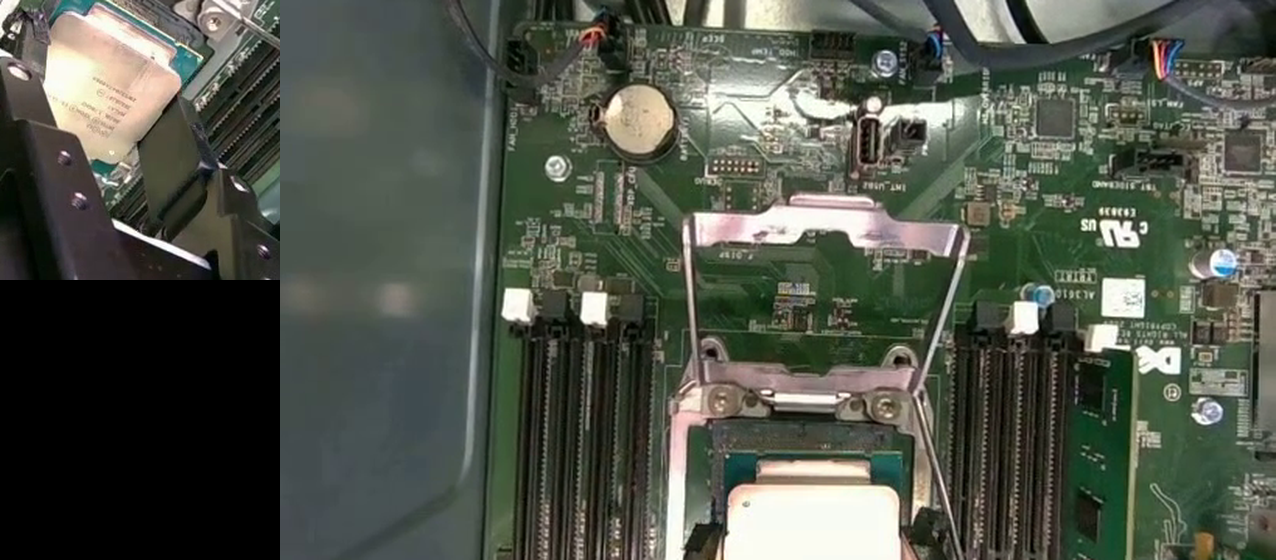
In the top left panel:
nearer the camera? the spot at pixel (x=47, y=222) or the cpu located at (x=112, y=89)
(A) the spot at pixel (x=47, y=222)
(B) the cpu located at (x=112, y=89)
A
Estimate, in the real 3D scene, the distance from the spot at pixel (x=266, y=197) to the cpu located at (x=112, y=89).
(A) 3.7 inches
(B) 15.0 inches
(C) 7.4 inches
A
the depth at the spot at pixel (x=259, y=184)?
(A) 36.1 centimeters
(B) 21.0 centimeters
B
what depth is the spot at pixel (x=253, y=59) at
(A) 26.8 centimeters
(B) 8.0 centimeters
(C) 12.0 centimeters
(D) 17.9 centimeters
D
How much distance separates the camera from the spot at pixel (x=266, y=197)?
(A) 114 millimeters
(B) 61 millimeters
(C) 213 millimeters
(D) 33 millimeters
C
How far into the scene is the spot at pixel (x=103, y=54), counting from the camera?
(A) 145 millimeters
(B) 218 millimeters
A
